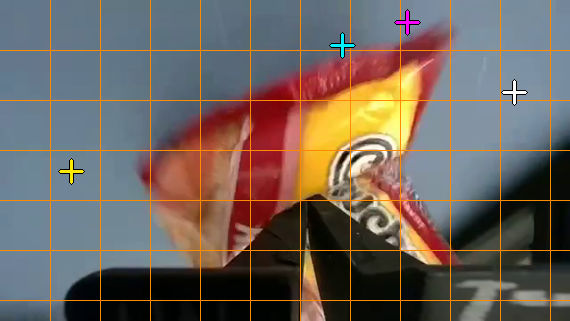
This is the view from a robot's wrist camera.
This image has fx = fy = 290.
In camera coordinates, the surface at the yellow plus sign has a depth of 5.1 inches.
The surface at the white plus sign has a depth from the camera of 5.3 inches.
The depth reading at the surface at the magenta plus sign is 4.2 inches.
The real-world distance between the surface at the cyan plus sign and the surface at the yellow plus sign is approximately 5.0 inches.
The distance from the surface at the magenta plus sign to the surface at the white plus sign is 2.8 inches.
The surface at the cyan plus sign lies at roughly 4.3 inches from the camera.
